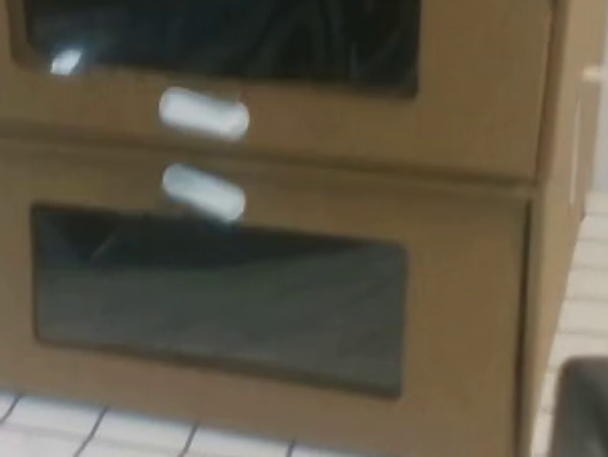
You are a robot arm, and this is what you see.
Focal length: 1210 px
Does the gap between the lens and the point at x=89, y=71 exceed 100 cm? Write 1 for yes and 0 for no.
0
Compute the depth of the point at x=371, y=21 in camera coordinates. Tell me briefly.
The depth of the point at x=371, y=21 is 47.0 cm.
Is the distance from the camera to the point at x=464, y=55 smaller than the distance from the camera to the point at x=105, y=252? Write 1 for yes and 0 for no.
1
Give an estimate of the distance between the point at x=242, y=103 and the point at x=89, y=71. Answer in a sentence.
The vector from the point at x=242, y=103 to the point at x=89, y=71 has a length of 7.1 cm.
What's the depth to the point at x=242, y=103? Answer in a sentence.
In this image, the depth of the point at x=242, y=103 is roughly 49.7 cm.
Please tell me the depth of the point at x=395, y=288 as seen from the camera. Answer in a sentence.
Relative to the camera, the point at x=395, y=288 sits at a depth of 51.0 cm.
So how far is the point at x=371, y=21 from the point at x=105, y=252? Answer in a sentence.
The segment joining the point at x=371, y=21 and the point at x=105, y=252 has a length of 16.5 cm.
